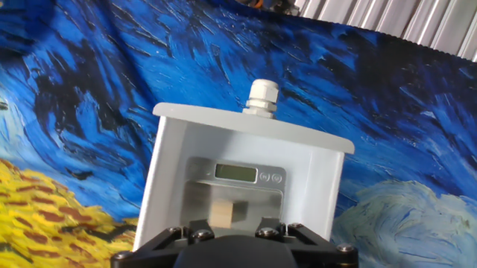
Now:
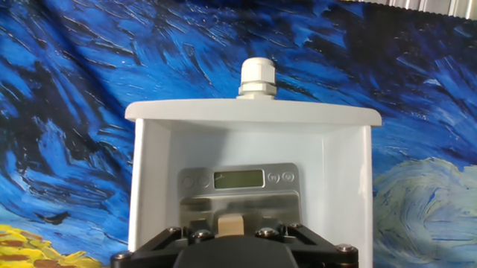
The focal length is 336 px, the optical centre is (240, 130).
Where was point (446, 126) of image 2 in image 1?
[433, 155]
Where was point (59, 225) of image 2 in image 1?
[83, 181]
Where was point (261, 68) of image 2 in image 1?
[266, 90]
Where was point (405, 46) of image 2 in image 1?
[410, 77]
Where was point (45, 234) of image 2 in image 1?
[71, 186]
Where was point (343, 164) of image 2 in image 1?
[320, 178]
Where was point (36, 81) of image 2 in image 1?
[81, 56]
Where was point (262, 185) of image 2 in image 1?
[254, 181]
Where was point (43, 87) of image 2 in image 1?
[86, 62]
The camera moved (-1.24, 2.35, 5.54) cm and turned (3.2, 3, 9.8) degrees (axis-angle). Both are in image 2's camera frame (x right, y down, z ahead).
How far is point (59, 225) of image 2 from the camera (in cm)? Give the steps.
In image 1: (83, 181)
Lens distortion: small
With the camera's turn undone = (83, 181) rotated by (-3.2, -3, -9.8) degrees = (72, 231)
Shift in x = 72 − 59 = 13 px
Pixels from centre = 72 − 240 = -168 px
Depth = (focal length × move right − pixels from centre × move ahead) / shift = (336 × (-1.24) − (-168) × 5.54) / 13 = (-416.64 − (-930.72)) / 13 = 514.08 / 13 = 39.5 cm
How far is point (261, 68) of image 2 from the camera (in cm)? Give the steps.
In image 1: (266, 90)
Lens distortion: small
With the camera's turn undone = (266, 90) rotated by (-3.2, -3, -9.8) degrees = (243, 107)
Shift in y = 107 − 68 = 39 px
Pixels from centre = 107 − 130 = -23 px
Depth = (focal length × move down − pixels from centre × move ahead) / shift = (336 × 2.35 − (-23) × 5.54) / 39 = (789.6 − (-127.42)) / 39 = 917.02 / 39 = 23.5 cm
